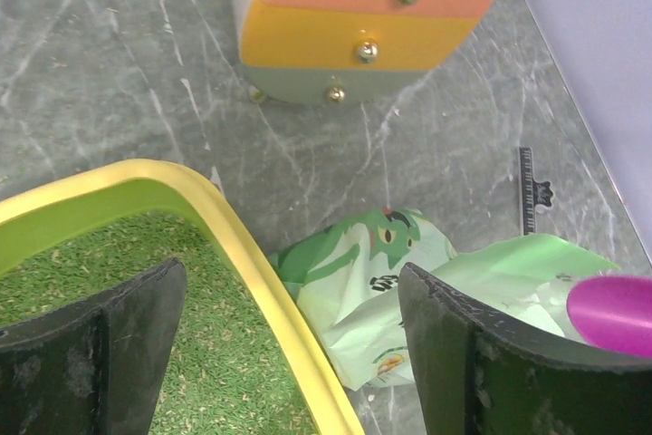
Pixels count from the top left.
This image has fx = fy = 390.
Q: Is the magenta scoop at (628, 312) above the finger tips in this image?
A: No.
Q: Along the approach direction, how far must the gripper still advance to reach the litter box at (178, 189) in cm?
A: About 10.4 centimetres.
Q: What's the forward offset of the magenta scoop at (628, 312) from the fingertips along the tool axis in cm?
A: Still 2.1 centimetres.
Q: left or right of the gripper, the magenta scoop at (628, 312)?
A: Confirmed: right.
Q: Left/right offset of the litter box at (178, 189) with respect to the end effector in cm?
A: 8.3 centimetres to the left, roughly.
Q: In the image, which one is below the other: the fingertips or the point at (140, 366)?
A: In the image, the point at (140, 366) is below the fingertips.
